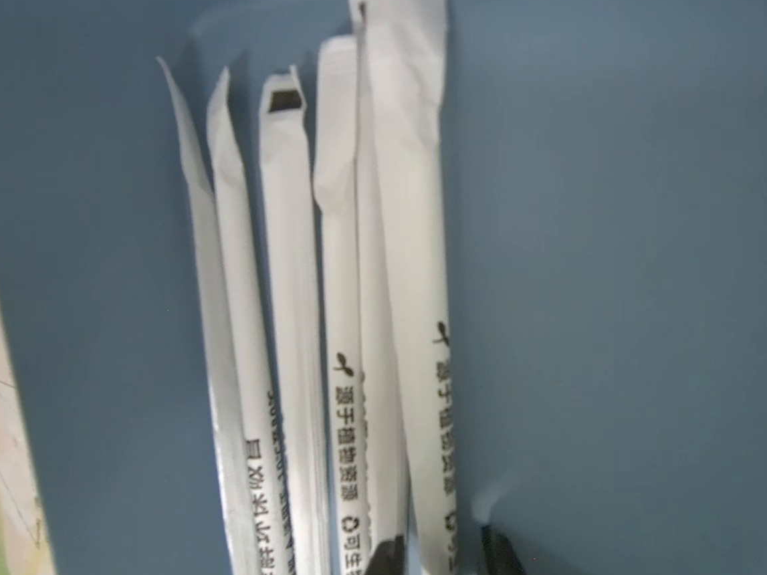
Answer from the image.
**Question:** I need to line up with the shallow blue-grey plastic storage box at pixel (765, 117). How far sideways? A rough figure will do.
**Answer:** Compared with the fingertips, the shallow blue-grey plastic storage box at pixel (765, 117) sits off to the side by 5 centimetres right.

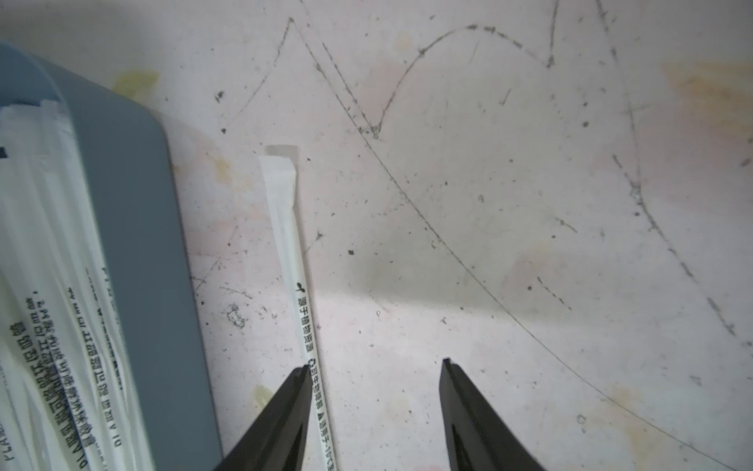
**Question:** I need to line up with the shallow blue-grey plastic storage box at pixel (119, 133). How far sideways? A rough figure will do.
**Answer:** Compared with the fingertips, the shallow blue-grey plastic storage box at pixel (119, 133) sits off to the side by 10 centimetres left.

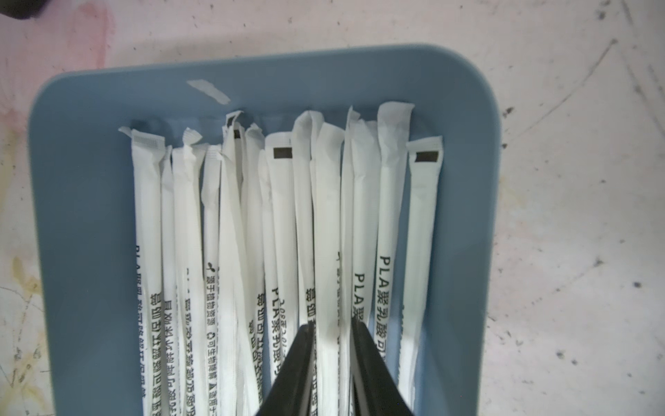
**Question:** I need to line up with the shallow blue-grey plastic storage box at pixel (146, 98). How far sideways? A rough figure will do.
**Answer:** Compared with the fingertips, the shallow blue-grey plastic storage box at pixel (146, 98) sits off to the side by 9 centimetres left.

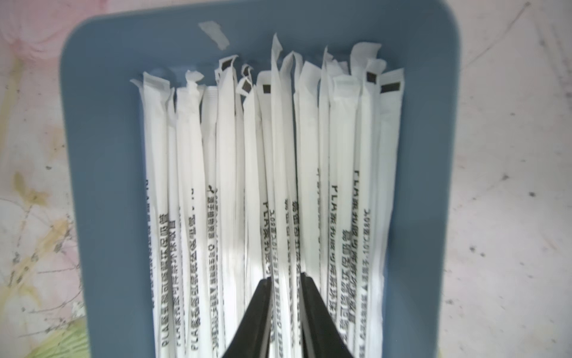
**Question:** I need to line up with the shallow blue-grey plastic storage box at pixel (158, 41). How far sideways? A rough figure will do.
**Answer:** Compared with the fingertips, the shallow blue-grey plastic storage box at pixel (158, 41) sits off to the side by 7 centimetres left.

